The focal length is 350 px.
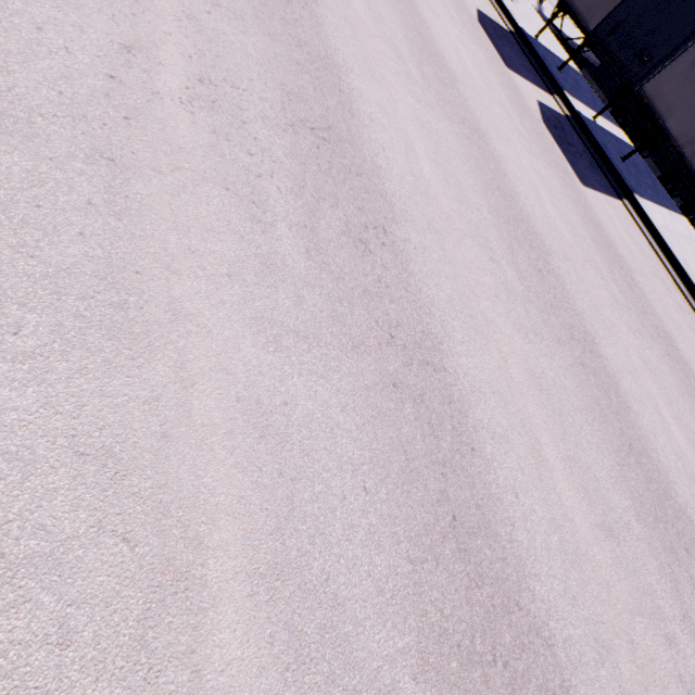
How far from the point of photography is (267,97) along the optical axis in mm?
4418

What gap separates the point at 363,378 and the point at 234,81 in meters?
3.95

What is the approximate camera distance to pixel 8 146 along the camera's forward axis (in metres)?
2.61

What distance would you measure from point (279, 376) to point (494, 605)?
266 centimetres

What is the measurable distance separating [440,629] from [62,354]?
331 centimetres

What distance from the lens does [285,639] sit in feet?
7.07

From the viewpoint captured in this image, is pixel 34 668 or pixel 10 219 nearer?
pixel 34 668

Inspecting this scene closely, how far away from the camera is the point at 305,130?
4504 millimetres

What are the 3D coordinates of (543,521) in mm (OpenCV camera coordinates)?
(2043, 1816, 3621)

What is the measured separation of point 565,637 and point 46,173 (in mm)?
5850

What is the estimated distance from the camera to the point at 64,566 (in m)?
1.83

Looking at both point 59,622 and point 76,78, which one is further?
point 76,78

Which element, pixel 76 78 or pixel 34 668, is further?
pixel 76 78

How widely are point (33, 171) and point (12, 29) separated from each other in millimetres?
1616

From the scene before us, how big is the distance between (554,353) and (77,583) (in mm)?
5706

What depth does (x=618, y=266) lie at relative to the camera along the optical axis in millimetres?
8266

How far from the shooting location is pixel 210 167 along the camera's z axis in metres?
3.47

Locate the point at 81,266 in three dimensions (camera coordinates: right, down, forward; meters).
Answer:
(-1.91, -0.58, 2.50)

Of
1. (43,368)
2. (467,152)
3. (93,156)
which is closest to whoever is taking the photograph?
(43,368)

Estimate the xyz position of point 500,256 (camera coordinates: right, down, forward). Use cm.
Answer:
(246, -146, 561)

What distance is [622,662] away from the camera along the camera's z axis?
3.34 metres

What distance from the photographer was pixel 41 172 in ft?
8.68

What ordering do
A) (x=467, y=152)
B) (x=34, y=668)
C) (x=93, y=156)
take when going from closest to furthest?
(x=34, y=668), (x=93, y=156), (x=467, y=152)
